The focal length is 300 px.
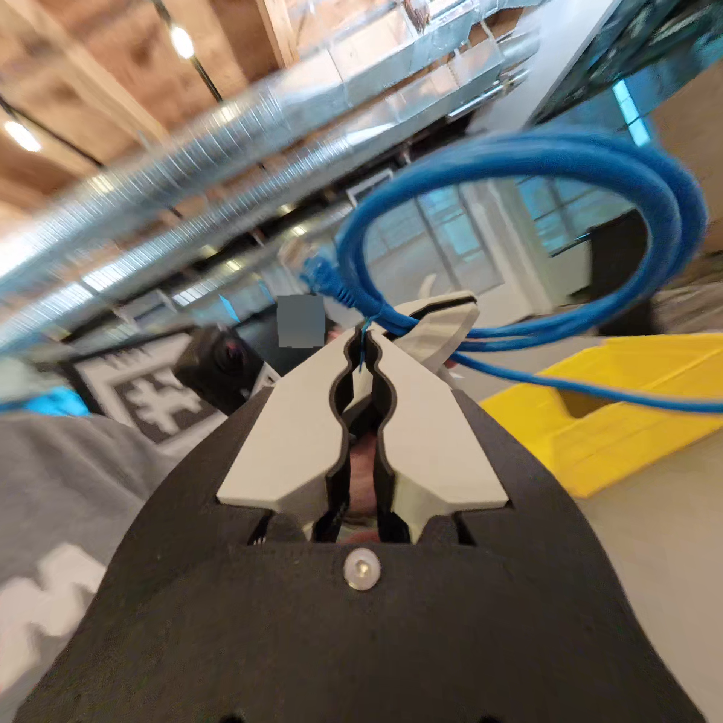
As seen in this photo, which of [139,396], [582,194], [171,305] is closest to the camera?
[139,396]

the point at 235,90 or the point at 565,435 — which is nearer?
the point at 565,435

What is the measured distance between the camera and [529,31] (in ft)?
9.724

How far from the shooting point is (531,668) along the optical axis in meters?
0.040

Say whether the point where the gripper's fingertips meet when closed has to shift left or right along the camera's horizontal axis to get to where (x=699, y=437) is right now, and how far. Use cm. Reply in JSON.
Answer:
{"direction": "right", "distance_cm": 44.4}

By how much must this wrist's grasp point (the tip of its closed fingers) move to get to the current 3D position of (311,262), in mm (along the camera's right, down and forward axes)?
(-20, -24, -34)

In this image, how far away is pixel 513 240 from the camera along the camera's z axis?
15.820 ft

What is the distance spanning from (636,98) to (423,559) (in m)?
7.183

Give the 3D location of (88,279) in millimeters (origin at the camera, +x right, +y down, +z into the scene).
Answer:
(-2843, -852, 3157)

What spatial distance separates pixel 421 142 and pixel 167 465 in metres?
5.454

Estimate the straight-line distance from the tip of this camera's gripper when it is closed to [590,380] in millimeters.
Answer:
619

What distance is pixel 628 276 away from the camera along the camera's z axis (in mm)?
1049

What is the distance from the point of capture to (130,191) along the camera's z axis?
2367 millimetres

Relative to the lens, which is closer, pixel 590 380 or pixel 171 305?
pixel 590 380

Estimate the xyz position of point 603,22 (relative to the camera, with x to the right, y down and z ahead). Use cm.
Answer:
(200.6, -280.4, 251.1)

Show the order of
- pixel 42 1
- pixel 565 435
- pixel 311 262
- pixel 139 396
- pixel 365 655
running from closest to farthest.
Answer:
pixel 365 655
pixel 311 262
pixel 565 435
pixel 139 396
pixel 42 1

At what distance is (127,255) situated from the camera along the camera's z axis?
10.113 feet

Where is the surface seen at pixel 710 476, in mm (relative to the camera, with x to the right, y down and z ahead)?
(394, 130, 343)

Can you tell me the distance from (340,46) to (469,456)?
10.857 ft

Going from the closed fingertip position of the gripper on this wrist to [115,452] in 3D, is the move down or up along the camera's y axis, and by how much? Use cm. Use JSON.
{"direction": "down", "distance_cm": 10.9}

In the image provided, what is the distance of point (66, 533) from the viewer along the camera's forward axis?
23.6cm

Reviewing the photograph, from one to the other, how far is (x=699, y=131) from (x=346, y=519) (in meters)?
4.220

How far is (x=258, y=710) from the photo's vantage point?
3.7 centimetres

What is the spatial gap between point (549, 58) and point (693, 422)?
4270 millimetres

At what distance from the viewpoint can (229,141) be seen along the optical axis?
2.368 meters

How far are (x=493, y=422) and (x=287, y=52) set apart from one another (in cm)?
325.1

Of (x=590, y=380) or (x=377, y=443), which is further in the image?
(x=590, y=380)
